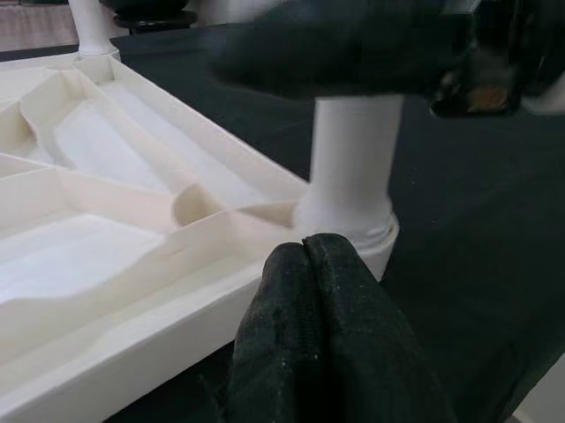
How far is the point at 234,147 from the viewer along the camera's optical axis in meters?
0.23

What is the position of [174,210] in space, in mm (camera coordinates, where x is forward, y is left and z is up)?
(177, 54, 0)

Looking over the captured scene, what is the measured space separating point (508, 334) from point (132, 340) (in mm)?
150

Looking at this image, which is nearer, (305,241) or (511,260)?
(305,241)

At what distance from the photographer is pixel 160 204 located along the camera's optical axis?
0.18 meters

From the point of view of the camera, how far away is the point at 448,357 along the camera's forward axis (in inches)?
5.74

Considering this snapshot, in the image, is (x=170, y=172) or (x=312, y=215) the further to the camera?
(x=170, y=172)

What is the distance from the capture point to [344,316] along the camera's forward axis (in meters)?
0.06

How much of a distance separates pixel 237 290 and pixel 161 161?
0.14m

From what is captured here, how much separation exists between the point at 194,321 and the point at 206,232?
41 millimetres

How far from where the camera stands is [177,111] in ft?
0.97

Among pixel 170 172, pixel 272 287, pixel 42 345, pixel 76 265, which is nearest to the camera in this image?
pixel 272 287

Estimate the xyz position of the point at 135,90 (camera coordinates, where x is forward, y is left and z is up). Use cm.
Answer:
(36.6, 15.0, 12.2)

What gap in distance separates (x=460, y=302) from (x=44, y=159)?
0.874 ft

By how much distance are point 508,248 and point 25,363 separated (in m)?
0.23

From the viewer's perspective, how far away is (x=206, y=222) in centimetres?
15.1

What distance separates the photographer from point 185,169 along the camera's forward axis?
0.735ft

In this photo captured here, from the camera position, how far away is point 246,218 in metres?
0.15

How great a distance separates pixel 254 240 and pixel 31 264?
0.357ft

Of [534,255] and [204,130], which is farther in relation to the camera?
[204,130]

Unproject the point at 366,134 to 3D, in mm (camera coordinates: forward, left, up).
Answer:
(128, -29, 27)

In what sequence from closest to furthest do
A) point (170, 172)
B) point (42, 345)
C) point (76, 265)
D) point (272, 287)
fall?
1. point (272, 287)
2. point (42, 345)
3. point (76, 265)
4. point (170, 172)

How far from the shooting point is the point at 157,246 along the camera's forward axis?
0.14 metres
